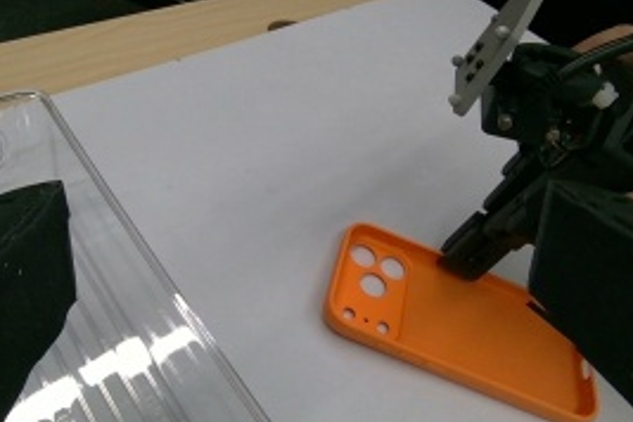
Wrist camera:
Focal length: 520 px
Q1. Before I go further, how long is the orange case at [454, 325]? Tell me briefly.
A1. Looks like 15.4 cm.

Q2. Find the distance between the orange case at [454, 325] and the camera. Answer in a sentence.
A2. It's roughly 29.4 cm from the lens.

